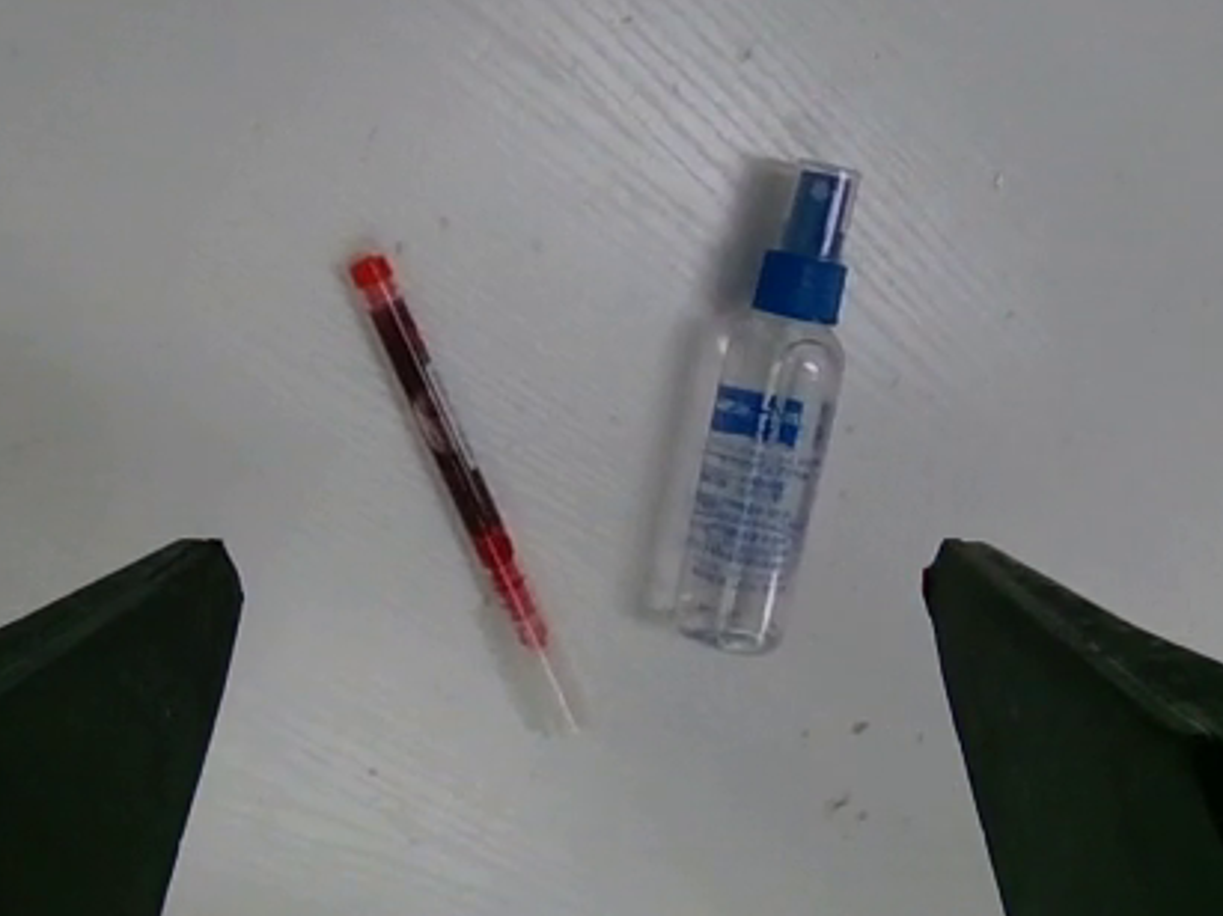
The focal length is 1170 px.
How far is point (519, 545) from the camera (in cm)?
31.2
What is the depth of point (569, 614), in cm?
32.2
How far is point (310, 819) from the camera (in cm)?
31.0
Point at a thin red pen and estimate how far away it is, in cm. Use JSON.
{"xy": [543, 673], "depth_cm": 32.4}
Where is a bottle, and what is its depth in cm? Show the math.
Position in the image: (775, 405)
Edge pixels: (723, 649), (826, 163)
Size in the image = sqrt((826 - 723)^2 + (649 - 163)^2) = 497 px
True size: about 12.9 cm
Depth = focal length * true size / size in the image = 1170 * 12.9 / 497 = 30.4 cm
